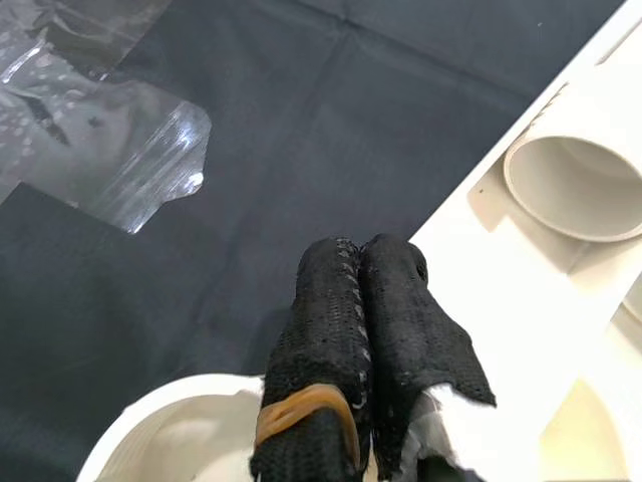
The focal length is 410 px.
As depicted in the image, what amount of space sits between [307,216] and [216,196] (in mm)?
55

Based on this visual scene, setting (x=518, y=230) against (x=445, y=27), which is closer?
(x=518, y=230)

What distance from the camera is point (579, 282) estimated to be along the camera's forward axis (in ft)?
0.562

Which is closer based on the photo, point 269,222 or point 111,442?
point 111,442

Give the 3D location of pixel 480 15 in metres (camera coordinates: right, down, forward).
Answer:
(0.133, -0.187, 0.340)

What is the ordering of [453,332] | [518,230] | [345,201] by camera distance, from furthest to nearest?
[345,201] → [518,230] → [453,332]

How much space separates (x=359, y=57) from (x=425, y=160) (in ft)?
0.320

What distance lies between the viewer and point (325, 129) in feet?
0.902

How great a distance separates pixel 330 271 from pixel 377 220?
0.179 meters

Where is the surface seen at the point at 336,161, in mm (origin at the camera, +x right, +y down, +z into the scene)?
(9, -49, 266)

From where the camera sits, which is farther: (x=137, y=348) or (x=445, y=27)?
(x=445, y=27)

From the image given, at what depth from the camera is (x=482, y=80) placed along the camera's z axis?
314 millimetres

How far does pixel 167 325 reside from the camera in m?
0.194

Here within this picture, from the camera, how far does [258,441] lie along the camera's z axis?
5.9 cm

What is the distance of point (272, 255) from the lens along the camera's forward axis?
22.6cm

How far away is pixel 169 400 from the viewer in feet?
0.416

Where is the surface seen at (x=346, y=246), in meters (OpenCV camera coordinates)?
(0.005, 0.002, 0.086)

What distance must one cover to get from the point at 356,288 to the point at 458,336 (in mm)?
19

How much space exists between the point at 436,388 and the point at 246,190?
0.669 ft

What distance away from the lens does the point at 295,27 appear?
1.001ft

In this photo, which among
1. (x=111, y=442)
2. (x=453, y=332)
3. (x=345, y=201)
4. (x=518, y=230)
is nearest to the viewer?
(x=453, y=332)

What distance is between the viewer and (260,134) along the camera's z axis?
26.4cm

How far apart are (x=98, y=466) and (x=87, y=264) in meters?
0.107
